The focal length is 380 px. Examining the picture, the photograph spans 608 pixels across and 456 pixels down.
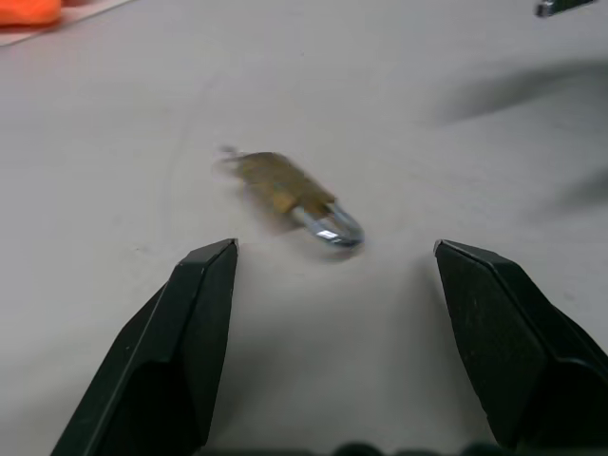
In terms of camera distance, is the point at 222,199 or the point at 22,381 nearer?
the point at 22,381

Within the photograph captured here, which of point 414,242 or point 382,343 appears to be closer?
point 382,343

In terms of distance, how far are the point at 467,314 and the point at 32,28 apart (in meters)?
0.232

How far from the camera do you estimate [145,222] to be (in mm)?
110

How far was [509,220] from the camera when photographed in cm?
12.2

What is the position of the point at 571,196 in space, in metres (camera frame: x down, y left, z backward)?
(-0.012, -0.096, -0.133)

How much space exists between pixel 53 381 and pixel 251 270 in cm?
5.0

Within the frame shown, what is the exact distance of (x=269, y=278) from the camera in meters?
0.101

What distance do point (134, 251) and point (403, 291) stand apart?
7.4 cm

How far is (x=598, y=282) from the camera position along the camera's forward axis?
10.7cm

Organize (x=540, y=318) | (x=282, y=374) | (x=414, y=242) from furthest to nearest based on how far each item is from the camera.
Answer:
1. (x=414, y=242)
2. (x=282, y=374)
3. (x=540, y=318)

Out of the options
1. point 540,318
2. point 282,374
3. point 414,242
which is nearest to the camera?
point 540,318

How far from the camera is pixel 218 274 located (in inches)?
3.46

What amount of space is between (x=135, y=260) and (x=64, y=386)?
0.034 m

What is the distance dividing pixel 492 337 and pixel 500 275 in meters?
0.012

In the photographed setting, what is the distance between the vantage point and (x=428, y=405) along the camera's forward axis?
8.1cm

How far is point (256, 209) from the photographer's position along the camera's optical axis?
0.117 metres

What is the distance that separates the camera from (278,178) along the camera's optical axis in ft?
0.384

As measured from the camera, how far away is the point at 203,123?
14.2 centimetres

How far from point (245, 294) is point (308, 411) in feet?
0.108

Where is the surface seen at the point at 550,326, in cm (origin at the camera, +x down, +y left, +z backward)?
(1.6, -4.1, -6.2)

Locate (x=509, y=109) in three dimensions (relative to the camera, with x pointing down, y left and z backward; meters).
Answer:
(-0.055, -0.094, -0.169)

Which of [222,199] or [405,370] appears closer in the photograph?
[405,370]
